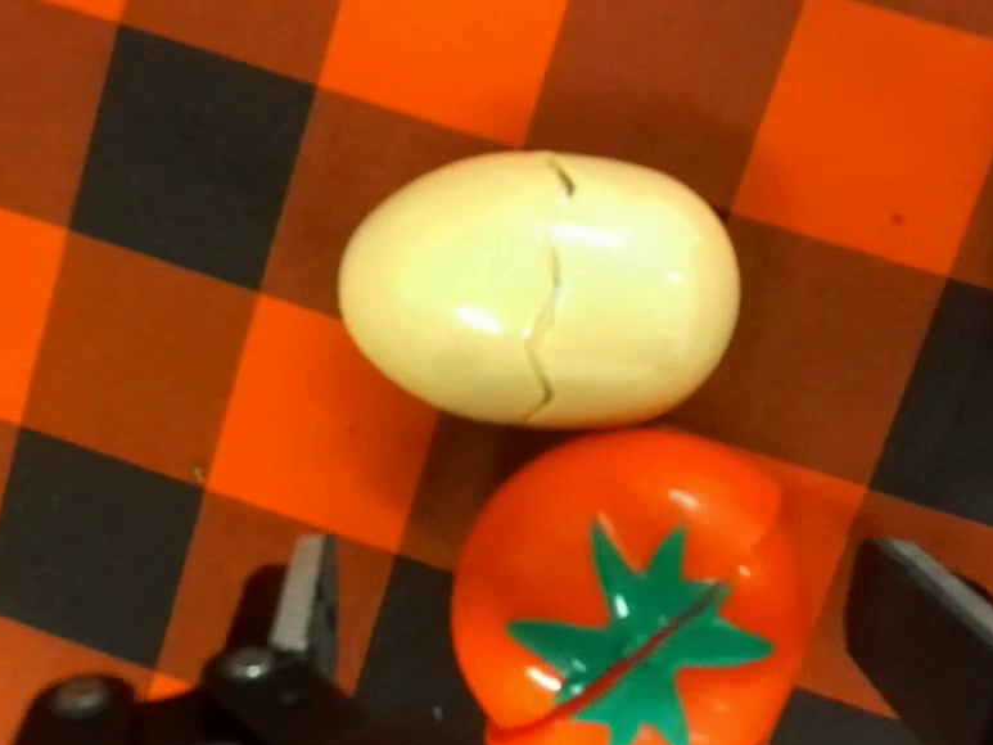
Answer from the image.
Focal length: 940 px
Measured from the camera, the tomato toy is 6 inches away.
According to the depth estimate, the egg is 6 inches from the camera.
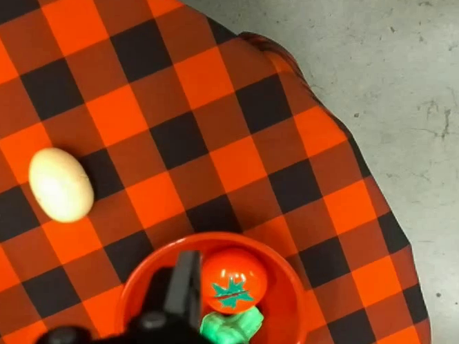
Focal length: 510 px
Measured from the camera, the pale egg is 16 inches away.
